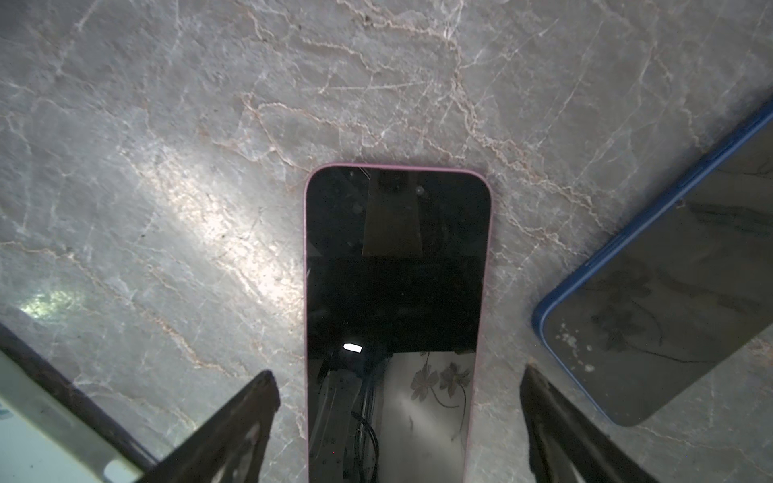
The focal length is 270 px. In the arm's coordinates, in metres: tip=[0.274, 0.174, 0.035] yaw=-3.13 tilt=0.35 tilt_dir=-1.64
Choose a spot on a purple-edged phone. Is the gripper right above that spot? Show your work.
Purple-edged phone: at (397, 293)
Spot straight below the gripper: (391, 355)
Gap right in the picture ≈ 0.002 m
Gap up in the picture ≈ 0.026 m
Picture right, in the arm's axes = (cos(yaw), sin(yaw)) = (cos(-3.13), sin(-3.13)) = (-1.000, -0.012)
Picture up, in the arm's axes = (-sin(yaw), cos(yaw)) = (0.012, -1.000)
Move = gap right · picture right + gap up · picture up = 0.002 · (-1.000, -0.012) + 0.026 · (0.012, -1.000) = (-0.002, -0.026) m
Goal = tip + move = (0.274, 0.174) + (-0.002, -0.026) = (0.272, 0.148) m
Length of the move = √((-0.002)² + (-0.026)²) = 0.026 m
Lined up (within 0.02 m)? 0.026 ≥ 0.02, so no
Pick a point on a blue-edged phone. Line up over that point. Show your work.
Blue-edged phone: at (669, 313)
Spot straight below the gripper: (391, 355)
Gap right in the picture ≈ 0.117 m
Gap up in the picture ≈ 0.016 m
Picture right, in the arm's axes = (cos(yaw), sin(yaw)) = (cos(-3.13), sin(-3.13)) = (-1.000, -0.012)
Picture up, in the arm's axes = (-sin(yaw), cos(yaw)) = (0.012, -1.000)
Move = gap right · picture right + gap up · picture up = 0.117 · (-1.000, -0.012) + 0.016 · (0.012, -1.000) = (-0.117, -0.017) m
Goal = tip + move = (0.274, 0.174) + (-0.117, -0.017) = (0.157, 0.157) m
Length of the move = √((-0.117)² + (-0.017)²) = 0.118 m
Lined up to begin with (within 0.02 m)? 0.118 ≥ 0.02, so no
